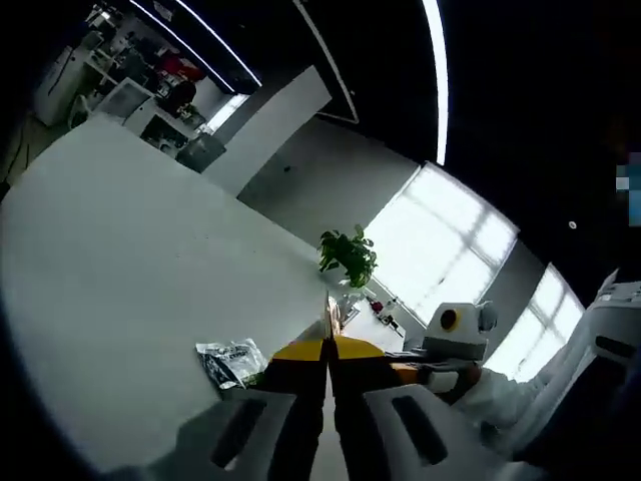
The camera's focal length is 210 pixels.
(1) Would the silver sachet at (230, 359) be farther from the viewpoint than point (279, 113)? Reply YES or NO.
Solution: NO
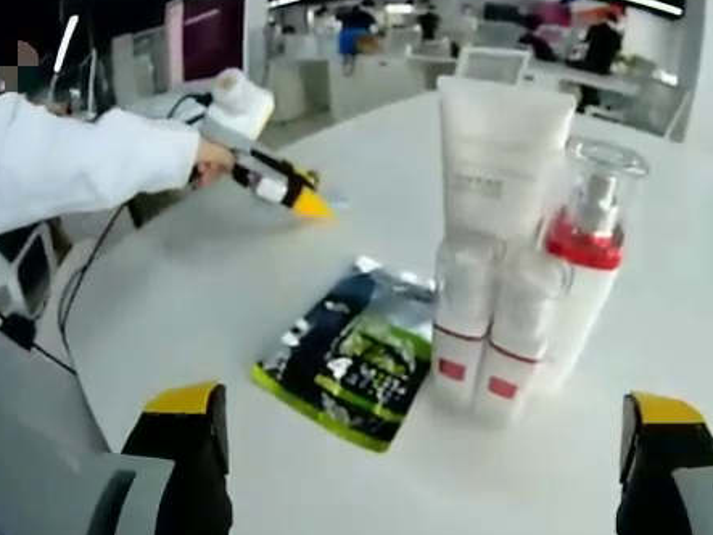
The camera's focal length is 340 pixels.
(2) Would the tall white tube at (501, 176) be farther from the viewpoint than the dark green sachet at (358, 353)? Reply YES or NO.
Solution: NO
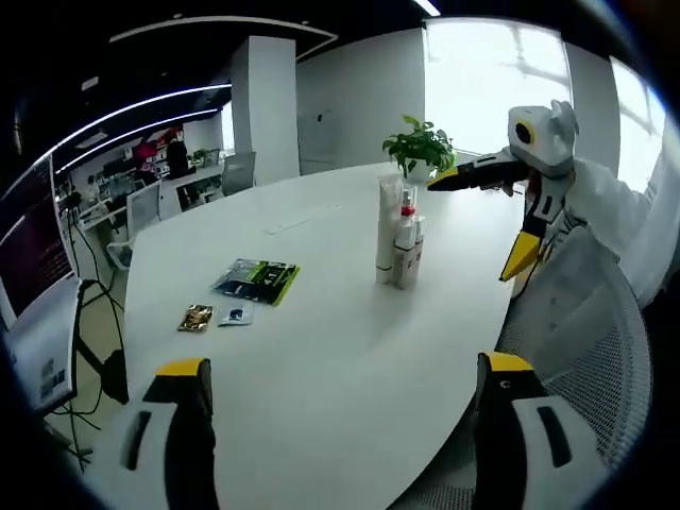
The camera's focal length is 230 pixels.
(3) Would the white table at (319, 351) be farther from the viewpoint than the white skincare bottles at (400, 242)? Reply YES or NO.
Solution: NO
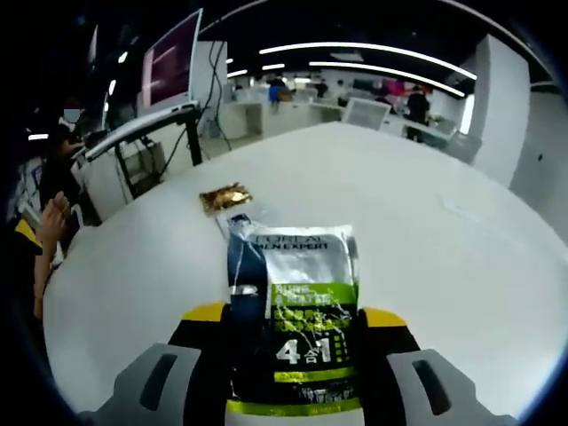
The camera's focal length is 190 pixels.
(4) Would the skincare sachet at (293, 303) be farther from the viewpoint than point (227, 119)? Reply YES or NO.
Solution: NO
